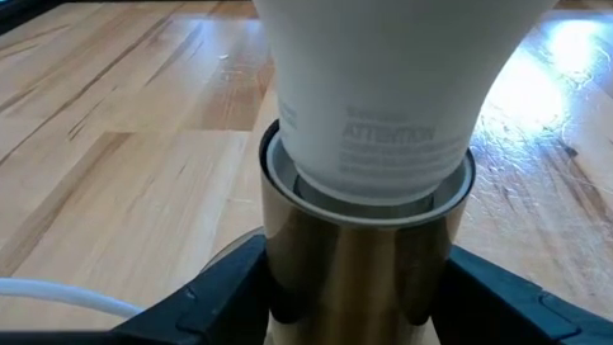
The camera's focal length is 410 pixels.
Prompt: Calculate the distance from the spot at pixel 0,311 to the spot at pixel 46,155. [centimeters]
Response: About 10 cm apart.

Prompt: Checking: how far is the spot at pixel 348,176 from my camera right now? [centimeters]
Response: 7 cm, roughly.

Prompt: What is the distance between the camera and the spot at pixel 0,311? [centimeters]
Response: 14 cm.

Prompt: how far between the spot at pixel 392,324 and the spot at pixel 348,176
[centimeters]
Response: Looks like 4 cm.

